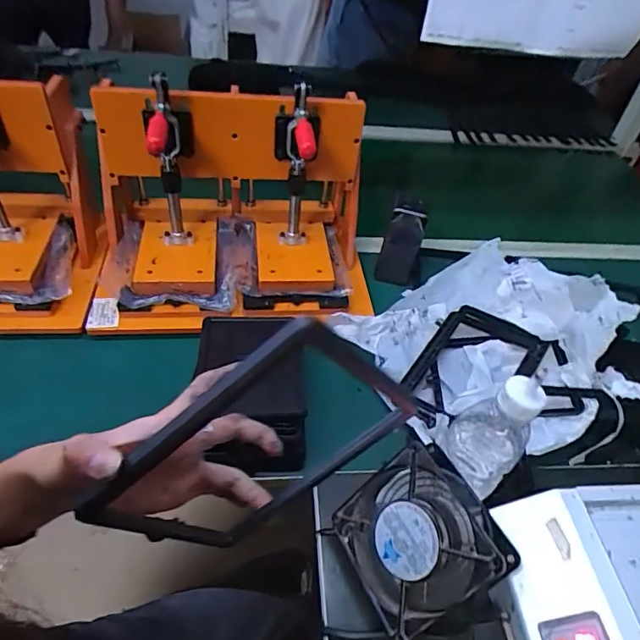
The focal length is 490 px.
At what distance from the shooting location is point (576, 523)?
1.255 feet

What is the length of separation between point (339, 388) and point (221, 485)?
0.892 ft

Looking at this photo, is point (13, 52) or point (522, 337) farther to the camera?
point (13, 52)

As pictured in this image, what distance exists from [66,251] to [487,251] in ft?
1.965

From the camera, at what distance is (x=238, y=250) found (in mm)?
736

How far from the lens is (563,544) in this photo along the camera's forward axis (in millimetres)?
378

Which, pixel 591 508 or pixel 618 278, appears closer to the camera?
pixel 591 508

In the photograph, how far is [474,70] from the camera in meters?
1.268

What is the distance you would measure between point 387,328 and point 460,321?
0.320 ft

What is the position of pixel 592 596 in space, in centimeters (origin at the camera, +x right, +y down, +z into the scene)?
(19.5, 19.8, 35.0)

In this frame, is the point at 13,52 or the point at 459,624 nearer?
the point at 459,624

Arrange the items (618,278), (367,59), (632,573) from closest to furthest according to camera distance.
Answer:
1. (632,573)
2. (618,278)
3. (367,59)

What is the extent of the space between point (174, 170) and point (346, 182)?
0.770 feet

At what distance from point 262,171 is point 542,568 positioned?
0.555 m

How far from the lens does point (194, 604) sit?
595 mm

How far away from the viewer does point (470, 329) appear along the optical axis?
25.54 inches

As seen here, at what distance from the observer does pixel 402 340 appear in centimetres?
66.7

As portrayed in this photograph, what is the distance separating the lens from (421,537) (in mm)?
401

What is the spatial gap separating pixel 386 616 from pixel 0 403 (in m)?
0.530

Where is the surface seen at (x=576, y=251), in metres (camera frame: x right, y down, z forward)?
(0.465, -0.125, 0.888)

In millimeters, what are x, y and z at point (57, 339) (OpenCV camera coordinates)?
(-333, 24, 622)

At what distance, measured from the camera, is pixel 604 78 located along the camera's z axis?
185.7 centimetres

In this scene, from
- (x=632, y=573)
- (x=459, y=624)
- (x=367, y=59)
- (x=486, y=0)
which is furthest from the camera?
(x=367, y=59)
